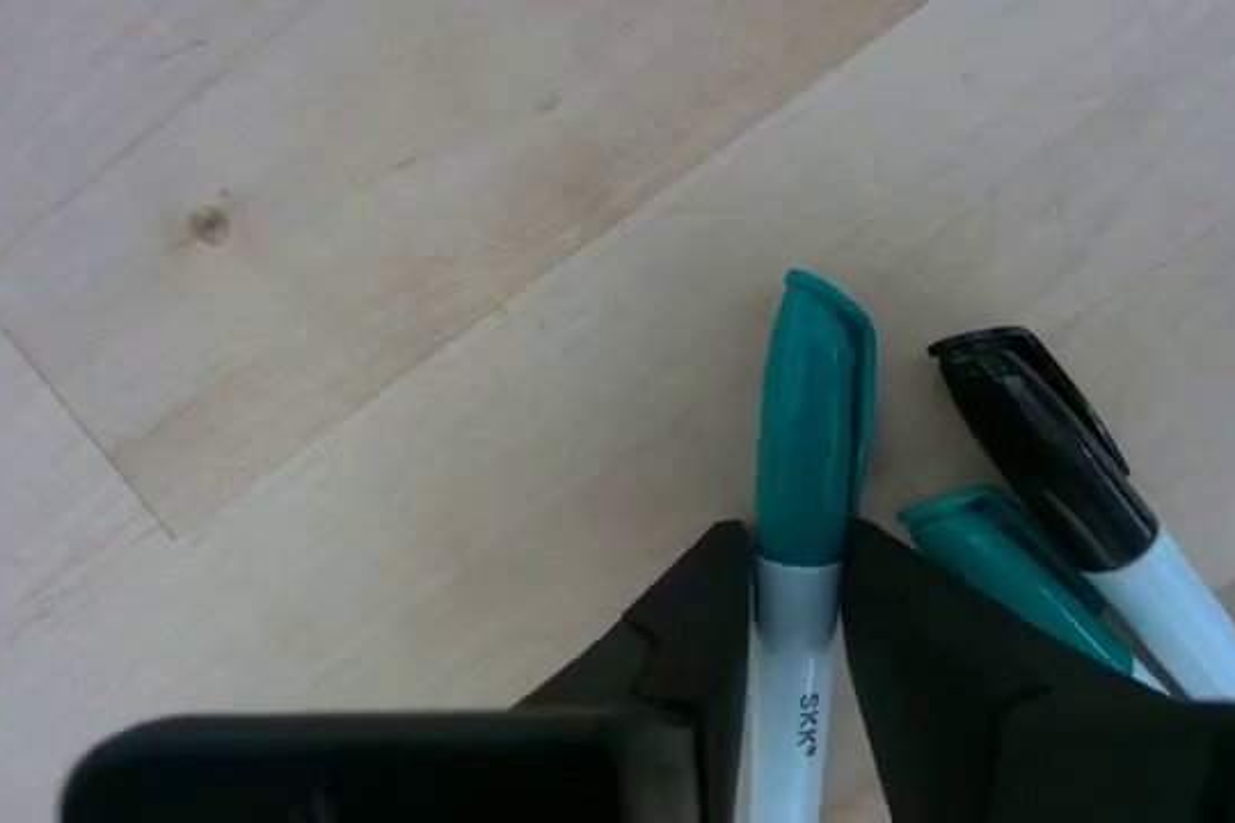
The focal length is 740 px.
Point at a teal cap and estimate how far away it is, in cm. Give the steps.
Pixel: (817, 403)
Endpoints: (802, 566), (830, 286)
Size in the image = sqrt((830 - 802)^2 + (566 - 286)^2) = 281 px
Actual size ≈ 3.6 cm
Depth = focal length * actual size / size in the image = 740 * 3.6 / 281 = 9.5 cm
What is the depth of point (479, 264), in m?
0.104
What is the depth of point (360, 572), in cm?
11.7
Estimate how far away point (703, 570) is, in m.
0.087
